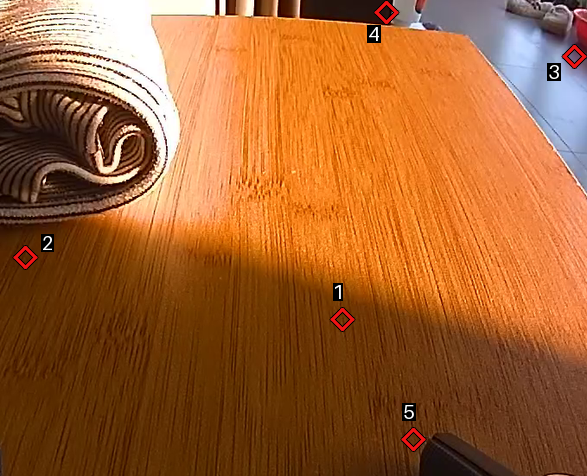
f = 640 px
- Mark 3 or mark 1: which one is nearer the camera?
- Mark 1.
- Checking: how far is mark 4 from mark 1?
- About 1374 millimeters.
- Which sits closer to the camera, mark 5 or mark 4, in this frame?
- Mark 5.
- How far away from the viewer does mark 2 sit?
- About 209 millimeters.
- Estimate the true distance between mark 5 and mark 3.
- About 2473 millimeters.
